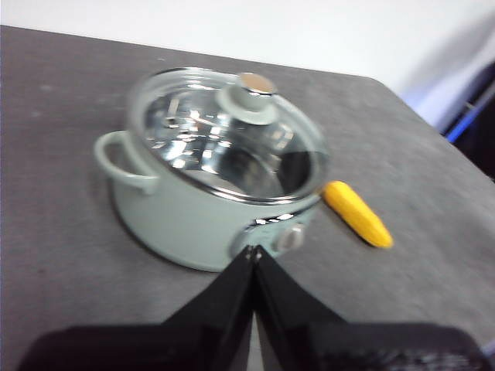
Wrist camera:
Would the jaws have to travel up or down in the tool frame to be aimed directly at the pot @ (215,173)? down
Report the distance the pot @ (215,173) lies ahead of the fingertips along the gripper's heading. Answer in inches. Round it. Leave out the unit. 15
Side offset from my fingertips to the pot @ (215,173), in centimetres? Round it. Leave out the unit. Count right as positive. -6
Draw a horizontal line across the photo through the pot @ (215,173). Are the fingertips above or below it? below
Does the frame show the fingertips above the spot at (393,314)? yes
